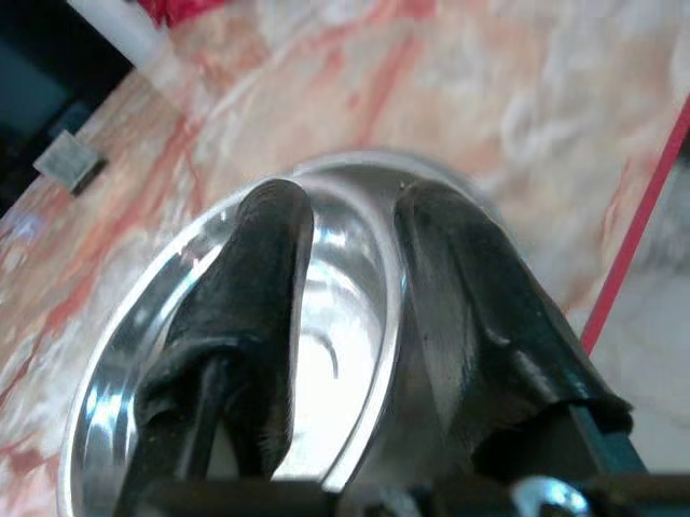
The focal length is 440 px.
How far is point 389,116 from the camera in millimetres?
281

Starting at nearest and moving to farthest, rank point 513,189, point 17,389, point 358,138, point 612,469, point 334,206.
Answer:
point 612,469, point 334,206, point 513,189, point 358,138, point 17,389

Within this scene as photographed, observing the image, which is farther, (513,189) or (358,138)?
(358,138)

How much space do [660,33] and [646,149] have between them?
0.246ft

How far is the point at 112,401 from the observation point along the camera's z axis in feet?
0.599

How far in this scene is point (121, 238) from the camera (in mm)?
420

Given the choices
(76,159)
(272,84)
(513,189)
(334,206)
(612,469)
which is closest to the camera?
(612,469)

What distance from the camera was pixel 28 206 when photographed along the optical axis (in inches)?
30.58

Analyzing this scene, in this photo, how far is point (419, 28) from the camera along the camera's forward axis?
1.105ft

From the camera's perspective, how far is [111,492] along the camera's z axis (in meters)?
0.159

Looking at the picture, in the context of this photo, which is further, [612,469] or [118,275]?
[118,275]

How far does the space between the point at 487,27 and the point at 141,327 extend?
27.3cm

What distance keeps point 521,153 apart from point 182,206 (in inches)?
11.33

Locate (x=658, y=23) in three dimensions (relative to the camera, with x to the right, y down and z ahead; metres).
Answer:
(0.148, -0.110, 0.203)

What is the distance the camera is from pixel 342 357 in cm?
16.0

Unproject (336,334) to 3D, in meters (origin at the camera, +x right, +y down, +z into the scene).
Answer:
(-0.003, 0.029, 0.166)

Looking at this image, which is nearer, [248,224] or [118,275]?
[248,224]

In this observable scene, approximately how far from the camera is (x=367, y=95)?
31.6 cm

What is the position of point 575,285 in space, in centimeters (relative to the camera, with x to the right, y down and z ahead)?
(7.9, 1.0, 14.8)

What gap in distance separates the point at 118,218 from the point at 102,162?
268 millimetres

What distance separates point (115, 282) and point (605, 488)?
38.3 centimetres

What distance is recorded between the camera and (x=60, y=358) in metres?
0.340

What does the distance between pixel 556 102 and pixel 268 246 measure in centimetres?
19.4
